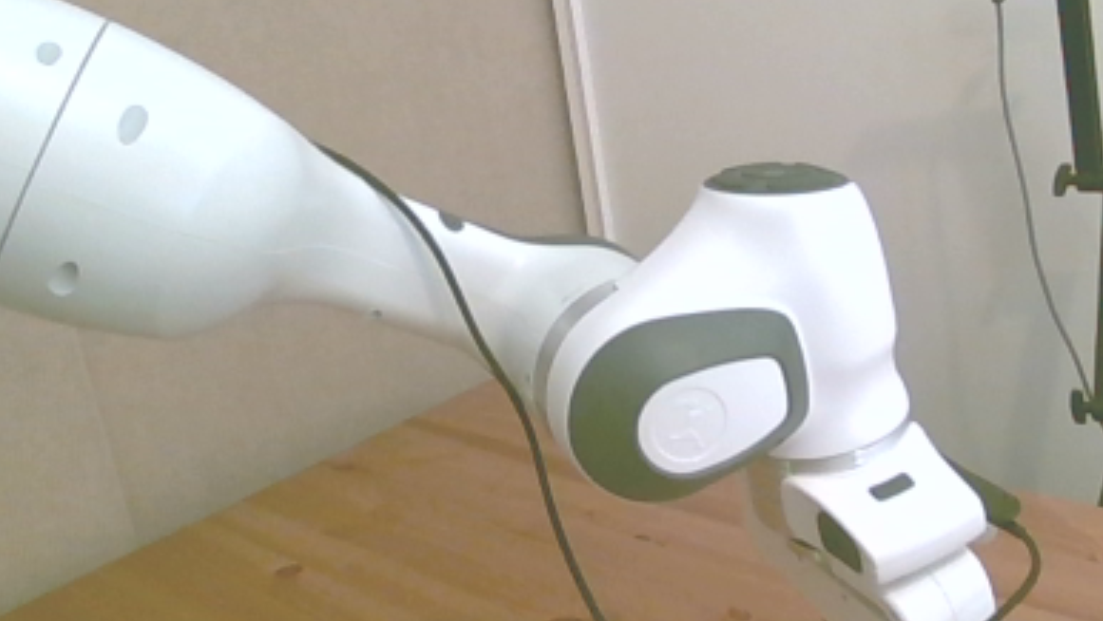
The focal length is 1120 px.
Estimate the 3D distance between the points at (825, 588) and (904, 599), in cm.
9.8
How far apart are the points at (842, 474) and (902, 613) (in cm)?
6.7
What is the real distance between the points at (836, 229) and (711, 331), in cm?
7.5
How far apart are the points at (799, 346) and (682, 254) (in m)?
0.07
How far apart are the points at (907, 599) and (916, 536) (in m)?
0.03
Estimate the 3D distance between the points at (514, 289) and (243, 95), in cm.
18.5
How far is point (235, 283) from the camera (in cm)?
40.7
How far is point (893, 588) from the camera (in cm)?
49.9
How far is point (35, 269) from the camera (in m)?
0.37
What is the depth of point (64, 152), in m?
0.36
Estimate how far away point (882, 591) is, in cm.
50.3
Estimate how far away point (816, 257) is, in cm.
49.4
